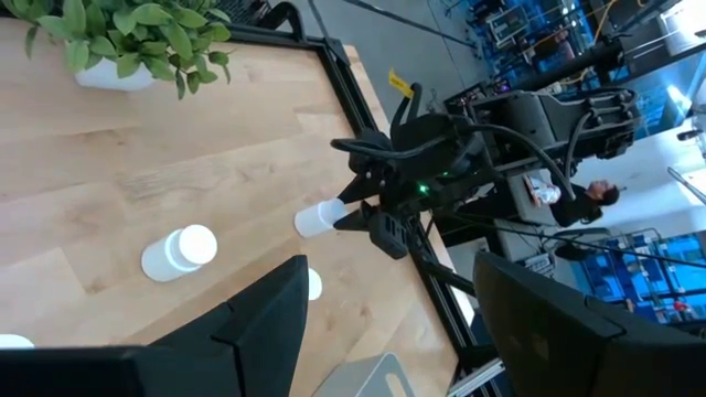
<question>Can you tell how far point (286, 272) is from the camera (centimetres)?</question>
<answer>approx. 9.1 centimetres</answer>
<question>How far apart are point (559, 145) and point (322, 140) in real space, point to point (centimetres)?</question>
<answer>approx. 38.9 centimetres</answer>
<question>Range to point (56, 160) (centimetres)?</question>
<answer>approx. 30.4 centimetres</answer>
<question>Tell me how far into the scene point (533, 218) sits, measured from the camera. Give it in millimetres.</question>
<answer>approx. 1195 millimetres</answer>
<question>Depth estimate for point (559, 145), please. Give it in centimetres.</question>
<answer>approx. 34.5 centimetres</answer>
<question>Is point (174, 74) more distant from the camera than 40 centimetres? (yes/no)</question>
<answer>no</answer>
